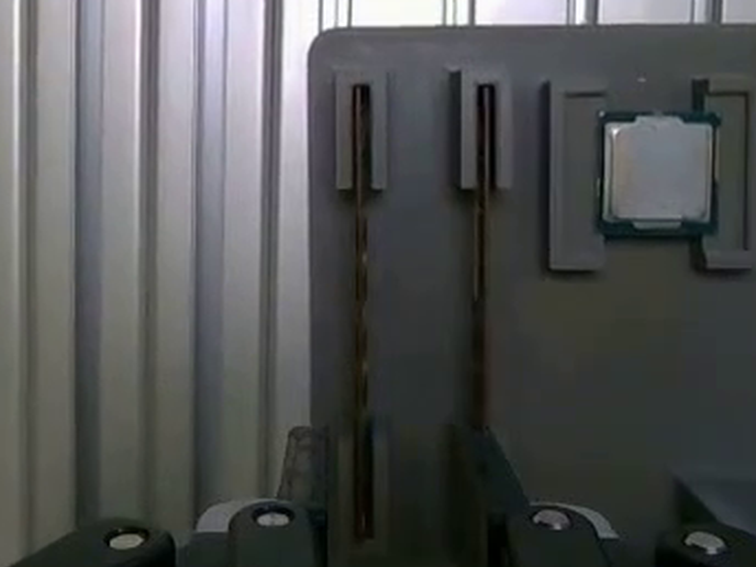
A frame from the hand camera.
[INFO] breadth of the square silver processor: 3 cm
[INFO] distance from camera to the square silver processor: 26 cm
